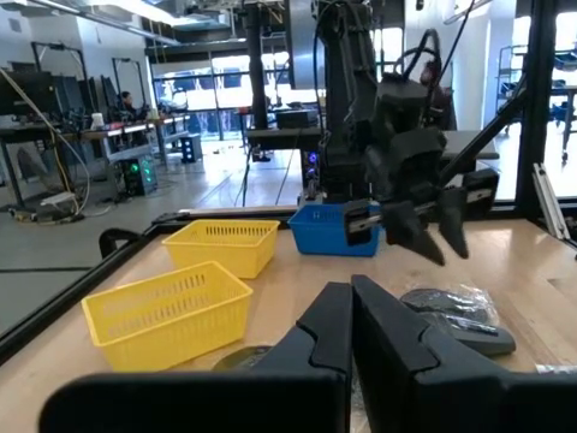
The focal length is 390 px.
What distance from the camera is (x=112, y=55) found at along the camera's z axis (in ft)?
14.617

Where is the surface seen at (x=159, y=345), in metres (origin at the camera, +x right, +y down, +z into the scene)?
(-0.122, 0.123, 0.375)

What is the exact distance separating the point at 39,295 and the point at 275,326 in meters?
2.321

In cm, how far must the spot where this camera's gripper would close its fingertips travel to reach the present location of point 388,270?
48.0

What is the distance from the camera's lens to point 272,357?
63 mm

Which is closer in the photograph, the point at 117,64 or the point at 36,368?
the point at 36,368

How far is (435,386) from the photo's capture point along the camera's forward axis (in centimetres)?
5.1

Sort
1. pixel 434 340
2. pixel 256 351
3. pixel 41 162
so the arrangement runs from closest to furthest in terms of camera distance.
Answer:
pixel 434 340 → pixel 256 351 → pixel 41 162

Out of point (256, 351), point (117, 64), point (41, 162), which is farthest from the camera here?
point (117, 64)

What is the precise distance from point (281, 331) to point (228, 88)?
4277 mm

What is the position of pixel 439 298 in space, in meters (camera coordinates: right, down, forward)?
(0.176, 0.096, 0.443)

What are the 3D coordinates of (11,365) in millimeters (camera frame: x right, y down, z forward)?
(-301, 162, 434)

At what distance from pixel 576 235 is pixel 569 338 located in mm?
442

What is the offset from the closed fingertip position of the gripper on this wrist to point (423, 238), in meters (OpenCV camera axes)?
(0.131, 0.004, 0.307)

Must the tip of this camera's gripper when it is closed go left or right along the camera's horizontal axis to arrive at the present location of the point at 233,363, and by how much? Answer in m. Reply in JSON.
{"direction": "left", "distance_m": 0.070}

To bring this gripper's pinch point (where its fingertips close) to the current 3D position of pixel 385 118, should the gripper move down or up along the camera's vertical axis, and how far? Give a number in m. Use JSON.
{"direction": "up", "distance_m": 0.133}

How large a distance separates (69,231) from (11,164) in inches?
40.12

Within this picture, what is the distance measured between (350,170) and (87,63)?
4.520 m

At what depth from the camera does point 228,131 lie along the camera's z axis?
4498mm

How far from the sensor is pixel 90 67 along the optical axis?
14.210 ft

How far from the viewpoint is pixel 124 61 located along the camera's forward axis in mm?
4537

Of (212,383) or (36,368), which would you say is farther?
(36,368)

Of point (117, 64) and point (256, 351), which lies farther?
point (117, 64)

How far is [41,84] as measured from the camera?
136.46 inches

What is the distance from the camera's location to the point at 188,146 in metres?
4.430

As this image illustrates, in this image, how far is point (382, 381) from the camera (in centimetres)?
6.9

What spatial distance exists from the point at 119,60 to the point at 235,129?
4.966 ft
